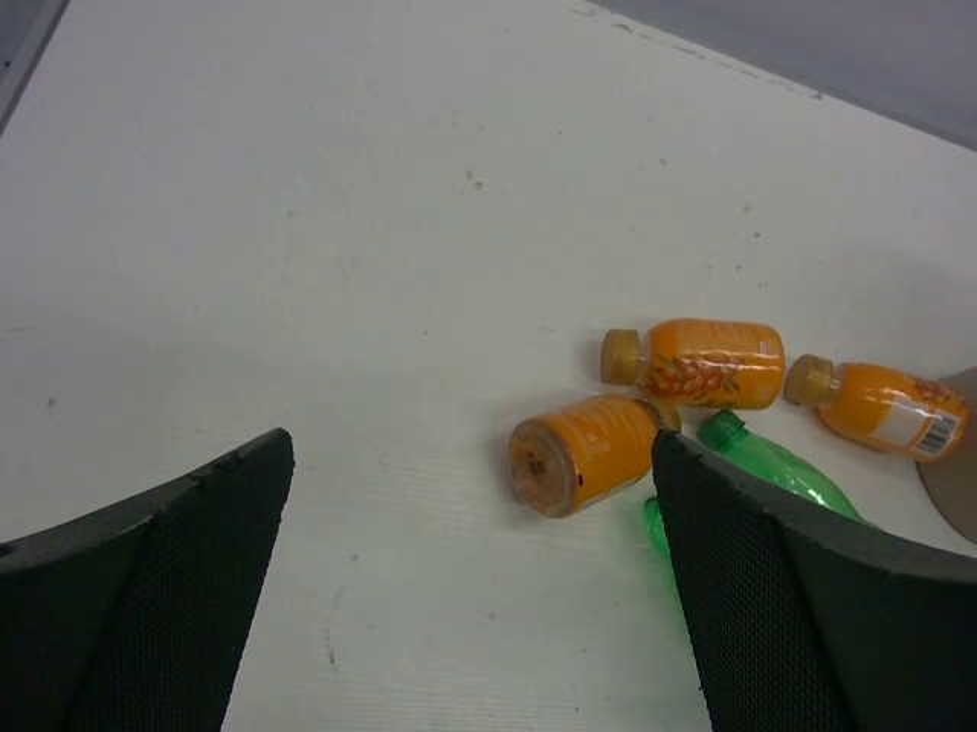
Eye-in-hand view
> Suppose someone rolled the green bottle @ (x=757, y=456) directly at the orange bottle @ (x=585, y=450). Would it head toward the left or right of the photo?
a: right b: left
b
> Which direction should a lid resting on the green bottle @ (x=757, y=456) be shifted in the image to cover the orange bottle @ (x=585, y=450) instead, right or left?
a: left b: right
a
